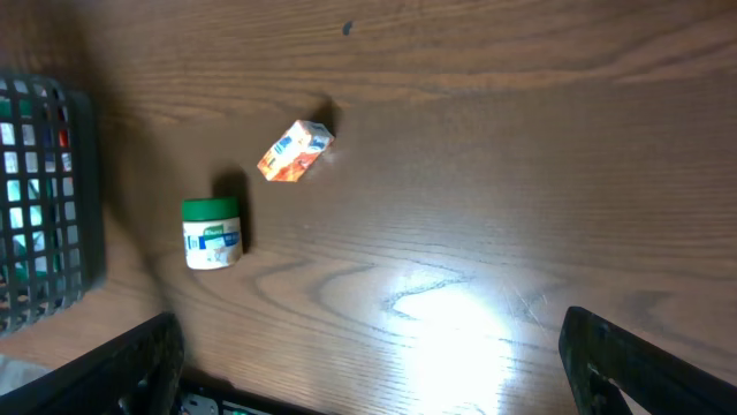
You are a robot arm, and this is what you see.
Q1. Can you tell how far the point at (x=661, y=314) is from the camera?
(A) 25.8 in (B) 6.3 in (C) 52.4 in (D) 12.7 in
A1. D

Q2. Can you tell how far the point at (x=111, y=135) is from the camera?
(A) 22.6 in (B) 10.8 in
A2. A

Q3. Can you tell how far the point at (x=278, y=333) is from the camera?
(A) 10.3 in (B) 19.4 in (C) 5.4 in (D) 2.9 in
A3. B

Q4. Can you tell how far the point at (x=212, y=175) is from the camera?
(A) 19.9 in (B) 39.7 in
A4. A

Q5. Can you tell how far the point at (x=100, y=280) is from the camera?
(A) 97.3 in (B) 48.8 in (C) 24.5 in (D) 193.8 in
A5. C

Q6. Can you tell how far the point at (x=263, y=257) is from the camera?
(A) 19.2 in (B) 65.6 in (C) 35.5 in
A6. A

